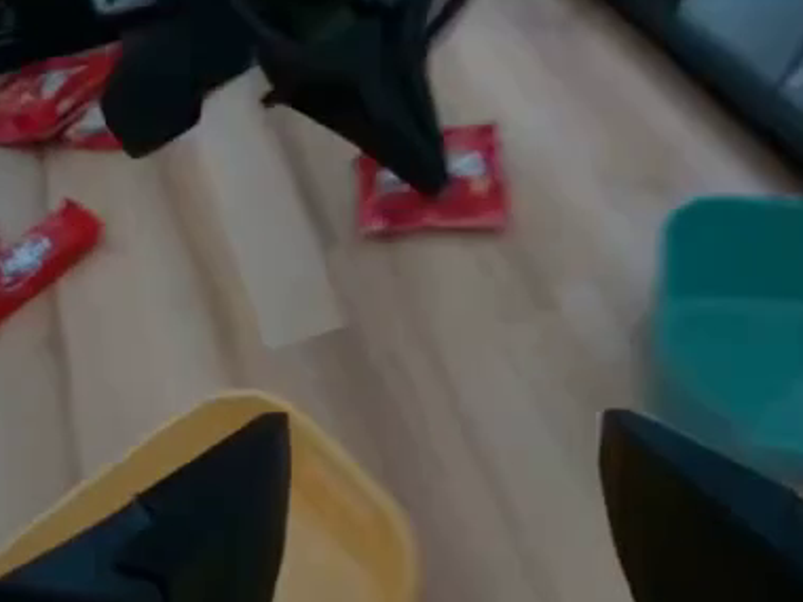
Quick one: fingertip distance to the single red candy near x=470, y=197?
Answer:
It's 27.5 cm.
